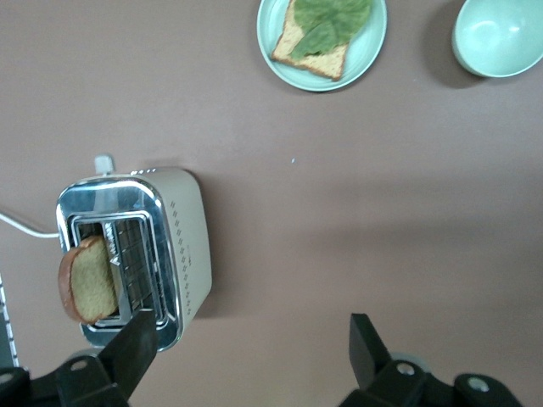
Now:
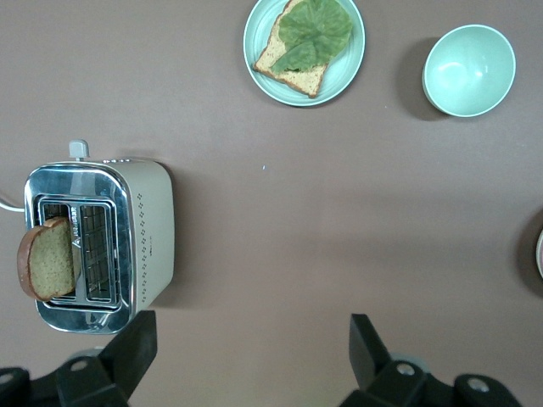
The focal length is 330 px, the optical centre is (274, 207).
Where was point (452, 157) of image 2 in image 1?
[493, 123]
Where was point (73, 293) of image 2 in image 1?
[117, 313]
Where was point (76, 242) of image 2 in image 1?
[114, 260]
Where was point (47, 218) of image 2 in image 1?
[82, 238]
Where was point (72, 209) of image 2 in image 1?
[106, 225]
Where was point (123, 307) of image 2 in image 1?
[170, 322]
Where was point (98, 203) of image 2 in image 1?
[132, 216]
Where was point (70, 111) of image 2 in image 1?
[89, 129]
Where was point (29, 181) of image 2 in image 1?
[59, 203]
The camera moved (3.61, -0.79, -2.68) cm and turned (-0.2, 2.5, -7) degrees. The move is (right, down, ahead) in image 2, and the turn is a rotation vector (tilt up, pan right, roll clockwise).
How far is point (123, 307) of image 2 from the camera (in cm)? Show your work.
Same point in image 1: (170, 322)
Lens distortion: small
With the camera's turn undone = (170, 322) rotated by (0.2, -2.5, 7) degrees = (141, 308)
Parallax in x = 141 - 123 = 18 px
Pixels from centre = 141 - 274 = -133 px
Depth = (focal length * move right - pixels from centre * move ahead) / parallax = (330 * 3.61 - (-133) * (-2.68)) / 18 = (1191.3 - 356.44) / 18 = 834.86 / 18 = 46.4 cm
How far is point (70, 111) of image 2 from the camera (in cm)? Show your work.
Same point in image 1: (89, 129)
Lens distortion: small
With the camera's turn undone = (89, 129) rotated by (0.2, -2.5, 7) degrees = (81, 102)
Parallax in x = 81 - 70 = 11 px
Pixels from centre = 81 - 274 = -193 px
Depth = (focal length * move right - pixels from centre * move ahead) / parallax = (330 * 3.61 - (-193) * (-2.68)) / 11 = (1191.3 - 517.24) / 11 = 674.06 / 11 = 61.3 cm
